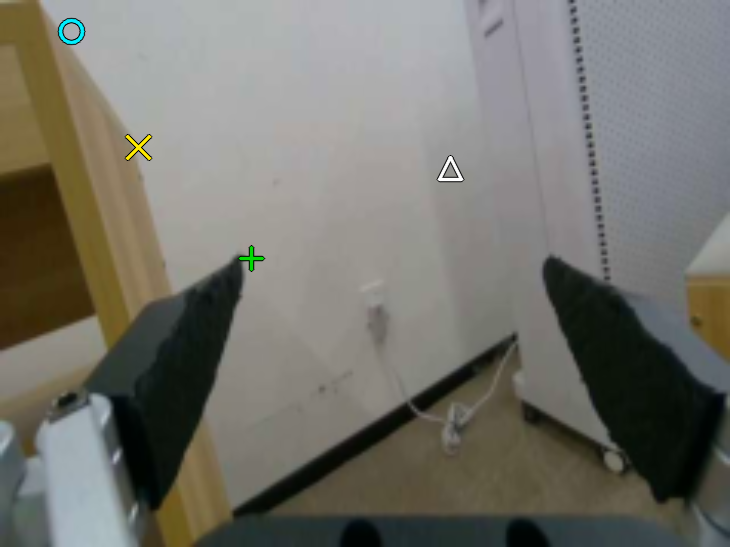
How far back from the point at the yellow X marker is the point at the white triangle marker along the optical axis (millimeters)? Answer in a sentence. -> With the point at the yellow X marker set to zero depth, the point at the white triangle marker sits at 369 mm.
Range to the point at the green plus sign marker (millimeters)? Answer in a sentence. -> The z-distance from the camera to the point at the green plus sign marker is 1019 mm.
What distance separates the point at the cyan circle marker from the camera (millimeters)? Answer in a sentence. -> Measured from the camera, the point at the cyan circle marker is 847 mm away.
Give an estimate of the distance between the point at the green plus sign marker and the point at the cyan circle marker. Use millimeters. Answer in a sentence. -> The direct distance between the point at the green plus sign marker and the point at the cyan circle marker works out to 565 mm.
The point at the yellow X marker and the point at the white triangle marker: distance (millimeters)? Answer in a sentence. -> Measured point to point, the point at the yellow X marker and the point at the white triangle marker are 935 mm apart.
